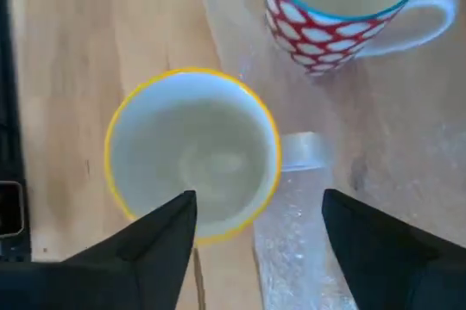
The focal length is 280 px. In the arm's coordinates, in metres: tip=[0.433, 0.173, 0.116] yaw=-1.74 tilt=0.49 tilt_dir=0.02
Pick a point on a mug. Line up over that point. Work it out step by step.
Mug: at (322, 29)
Where the gripper would land: (267, 196)
Error right in the image ≈ 0.031 m
Error up in the image ≈ 0.092 m
Image right, in the arm's axes = (cos(yaw), sin(yaw)) = (cos(-1.74), sin(-1.74)) = (-0.168, -0.986)
Image up, in the arm's axes = (-sin(yaw), cos(yaw)) = (0.986, -0.168)
Move = error right * image right + error up * image up = 0.031 * (-0.168, -0.986) + 0.092 * (0.986, -0.168) = (0.086, -0.046) m
Target = tip + move = (0.433, 0.173) + (0.086, -0.046) = (0.519, 0.127) m
Length of the move = sqrt(0.086^2 + (-0.046)^2) = 0.098 m
Lined up before the move (within 0.02 m)? 0.098 >= 0.02, so no
